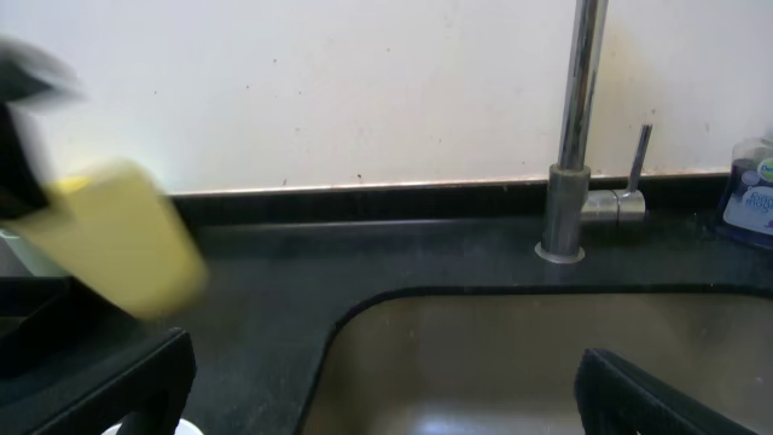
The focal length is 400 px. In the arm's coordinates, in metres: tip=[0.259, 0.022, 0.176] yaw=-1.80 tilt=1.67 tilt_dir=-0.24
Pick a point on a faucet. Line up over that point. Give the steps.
Faucet: pixel (580, 121)
Going straight down, the gripper lands: below the picture
Offset right in the picture ~ 0.159 m
Offset up in the picture ~ 0.316 m
Picture right, in the arm's axes = (cos(yaw), sin(yaw)) = (cos(-1.80), sin(-1.80)) = (-0.227, -0.974)
Picture up, in the arm's axes = (-sin(yaw), cos(yaw)) = (0.974, -0.227)
Move = offset right * picture right + offset up * picture up = 0.159 * (-0.227, -0.974) + 0.316 * (0.974, -0.227) = (0.272, -0.227) m
New position = tip + move = (0.259, 0.022) + (0.272, -0.227) = (0.531, -0.205) m
Distance to move = sqrt(0.272**2 + (-0.227)**2) = 0.354 m
Lined up already (within 0.02 m)? 0.354 >= 0.02, so no
